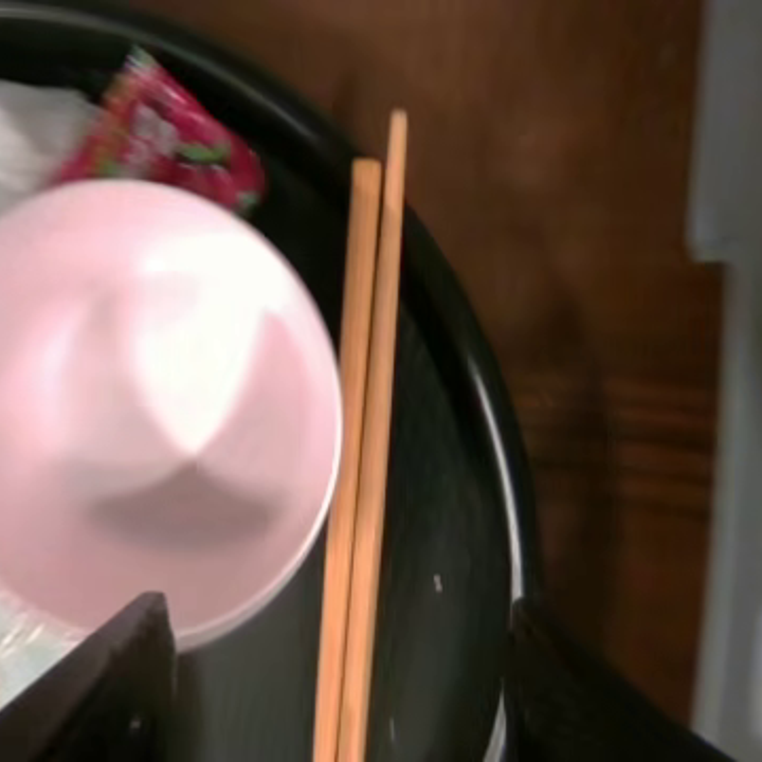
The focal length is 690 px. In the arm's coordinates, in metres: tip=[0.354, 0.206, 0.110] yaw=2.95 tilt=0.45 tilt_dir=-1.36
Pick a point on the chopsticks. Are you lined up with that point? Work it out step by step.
Chopsticks: at (365, 424)
Going straight down, the gripper lands at: (398, 486)
Gap right in the image: about -0.007 m
Gap up in the image: about 0.021 m
Image right, in the arm's axes = (cos(yaw), sin(yaw)) = (cos(2.95), sin(2.95)) = (-0.982, 0.190)
Image up, in the arm's axes = (-sin(yaw), cos(yaw)) = (-0.190, -0.982)
Move = gap right * image right + gap up * image up = -0.007 * (-0.982, 0.190) + 0.021 * (-0.190, -0.982) = (0.003, -0.022) m
Goal = tip + move = (0.354, 0.206) + (0.003, -0.022) = (0.357, 0.184) m
Distance to move = sqrt(0.003^2 + (-0.022)^2) = 0.022 m
Lined up (within 0.02 m)? 0.022 >= 0.02, so no
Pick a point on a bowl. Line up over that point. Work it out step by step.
Bowl: at (132, 403)
Going straight down, the gripper lands at: (398, 486)
Gap right in the image: about -0.086 m
Gap up in the image: about 0.024 m
Image right, in the arm's axes = (cos(yaw), sin(yaw)) = (cos(2.95), sin(2.95)) = (-0.982, 0.190)
Image up, in the arm's axes = (-sin(yaw), cos(yaw)) = (-0.190, -0.982)
Move = gap right * image right + gap up * image up = -0.086 * (-0.982, 0.190) + 0.024 * (-0.190, -0.982) = (0.080, -0.040) m
Goal = tip + move = (0.354, 0.206) + (0.080, -0.040) = (0.434, 0.166) m
Distance to move = sqrt(0.080^2 + (-0.040)^2) = 0.089 m
Lined up before the move (within 0.02 m)? 0.089 >= 0.02, so no
